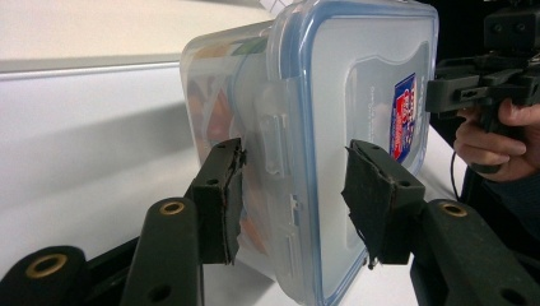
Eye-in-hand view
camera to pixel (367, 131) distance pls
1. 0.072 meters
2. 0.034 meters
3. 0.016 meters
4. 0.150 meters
4. 0.150 meters
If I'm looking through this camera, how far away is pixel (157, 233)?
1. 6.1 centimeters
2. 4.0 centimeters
1. 6.1 centimeters
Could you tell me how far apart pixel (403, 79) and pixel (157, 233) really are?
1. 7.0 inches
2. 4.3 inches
1. 7.0 inches
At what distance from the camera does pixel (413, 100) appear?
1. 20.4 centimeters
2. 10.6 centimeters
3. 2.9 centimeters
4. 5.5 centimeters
1. 20.4 centimeters
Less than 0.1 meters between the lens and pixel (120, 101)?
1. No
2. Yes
1. No
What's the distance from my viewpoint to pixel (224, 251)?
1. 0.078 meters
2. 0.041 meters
1. 0.078 meters
